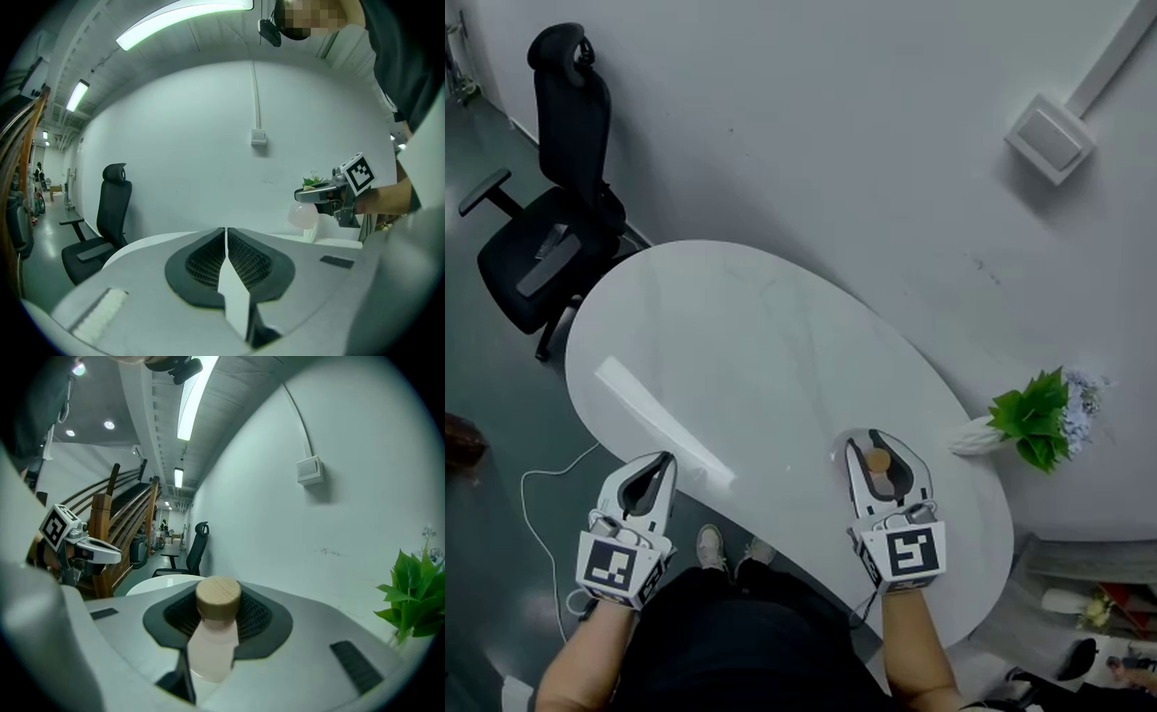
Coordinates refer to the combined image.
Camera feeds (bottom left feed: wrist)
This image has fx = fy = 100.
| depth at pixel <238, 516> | 0.75 metres |
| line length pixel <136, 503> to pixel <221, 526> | 1.95 metres |
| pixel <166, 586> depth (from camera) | 0.51 metres |
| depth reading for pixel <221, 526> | 1.03 metres |
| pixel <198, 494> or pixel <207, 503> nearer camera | pixel <207, 503> |
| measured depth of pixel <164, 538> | 3.82 metres |
